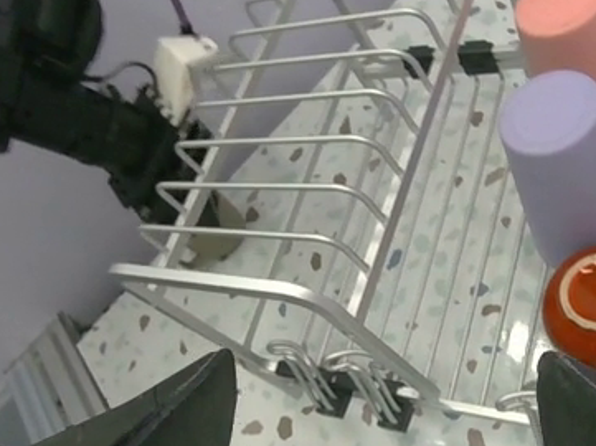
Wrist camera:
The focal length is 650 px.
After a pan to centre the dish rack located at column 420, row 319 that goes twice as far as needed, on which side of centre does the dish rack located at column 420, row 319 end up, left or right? left
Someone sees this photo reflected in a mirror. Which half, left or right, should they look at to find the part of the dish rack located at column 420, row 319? left
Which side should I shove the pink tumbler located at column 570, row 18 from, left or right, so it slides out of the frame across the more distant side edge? right
